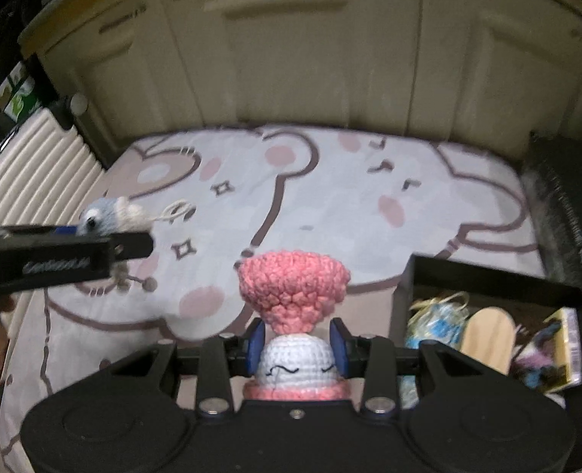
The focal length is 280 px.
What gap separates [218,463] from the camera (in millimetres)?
38

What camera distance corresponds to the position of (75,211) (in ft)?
1.389

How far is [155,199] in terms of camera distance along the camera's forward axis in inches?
14.96

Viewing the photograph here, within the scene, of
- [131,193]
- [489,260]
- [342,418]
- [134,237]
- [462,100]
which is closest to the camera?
[342,418]

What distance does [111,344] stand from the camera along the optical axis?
0.830 feet

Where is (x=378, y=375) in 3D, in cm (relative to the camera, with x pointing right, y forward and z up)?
(2.2, 6.4, -3.5)

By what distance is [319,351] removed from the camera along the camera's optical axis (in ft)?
0.331

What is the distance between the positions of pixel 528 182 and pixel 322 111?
12.91 inches

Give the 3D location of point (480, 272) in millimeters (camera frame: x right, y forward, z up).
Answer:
(156, 196, -27)

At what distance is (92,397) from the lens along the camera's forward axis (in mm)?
48

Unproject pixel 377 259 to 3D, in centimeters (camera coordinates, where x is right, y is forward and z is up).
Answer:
(8.8, 28.0, -2.2)

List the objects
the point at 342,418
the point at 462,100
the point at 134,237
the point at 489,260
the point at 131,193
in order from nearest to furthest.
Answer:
1. the point at 342,418
2. the point at 134,237
3. the point at 489,260
4. the point at 462,100
5. the point at 131,193

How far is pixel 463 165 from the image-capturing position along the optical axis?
0.344 metres

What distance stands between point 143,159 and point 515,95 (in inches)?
23.95

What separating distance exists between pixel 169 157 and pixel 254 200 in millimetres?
205

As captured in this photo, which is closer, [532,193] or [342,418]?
[342,418]

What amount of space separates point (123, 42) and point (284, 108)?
0.311 meters

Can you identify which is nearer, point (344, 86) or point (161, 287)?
point (161, 287)

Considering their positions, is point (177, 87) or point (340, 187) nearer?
point (340, 187)

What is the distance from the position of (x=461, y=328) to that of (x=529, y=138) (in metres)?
0.322

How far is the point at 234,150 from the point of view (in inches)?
16.25

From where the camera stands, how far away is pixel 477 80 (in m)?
0.278

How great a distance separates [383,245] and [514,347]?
16.9 centimetres
